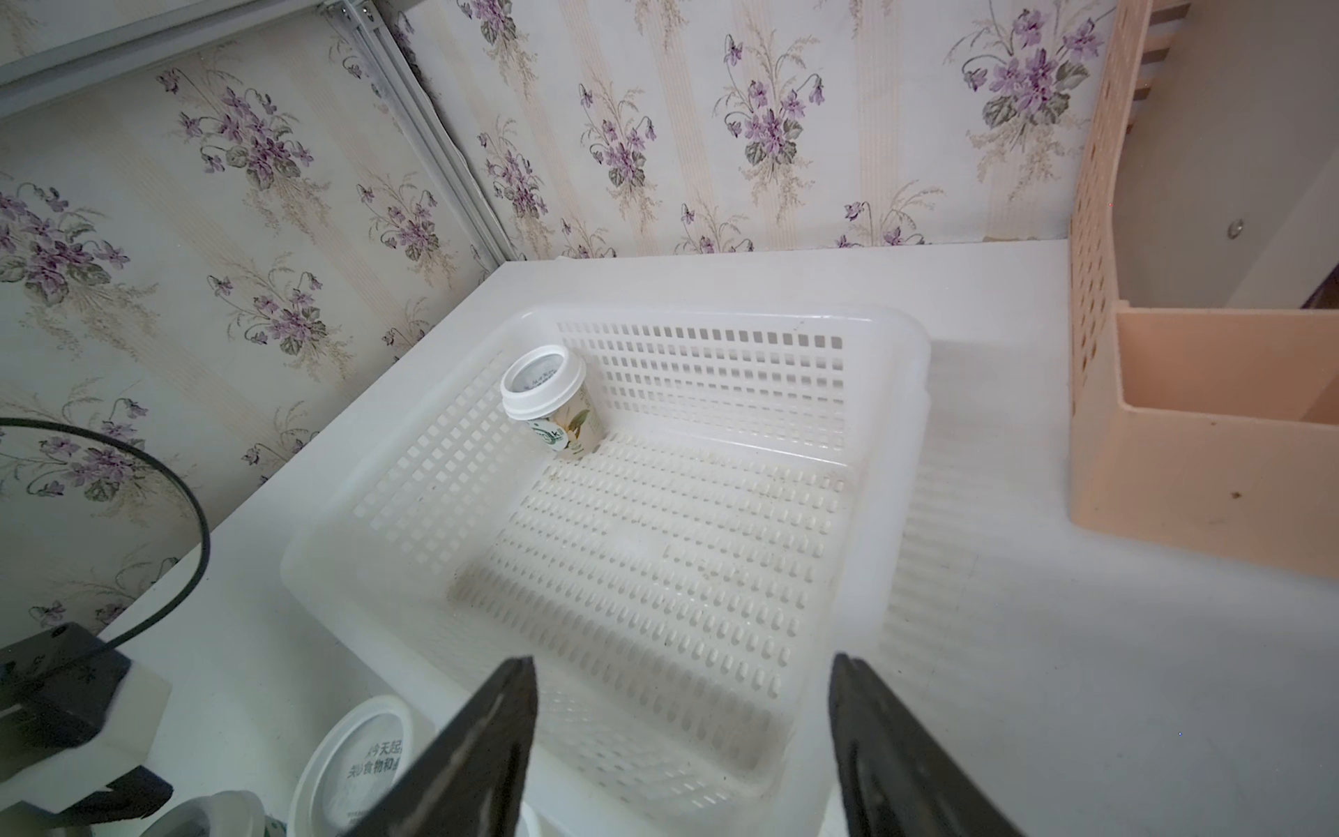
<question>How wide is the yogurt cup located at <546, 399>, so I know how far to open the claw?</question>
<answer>67 mm, roughly.</answer>
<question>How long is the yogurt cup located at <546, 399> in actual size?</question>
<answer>Roughly 97 mm at its longest.</answer>
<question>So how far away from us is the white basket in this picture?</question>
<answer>That's 322 mm.</answer>
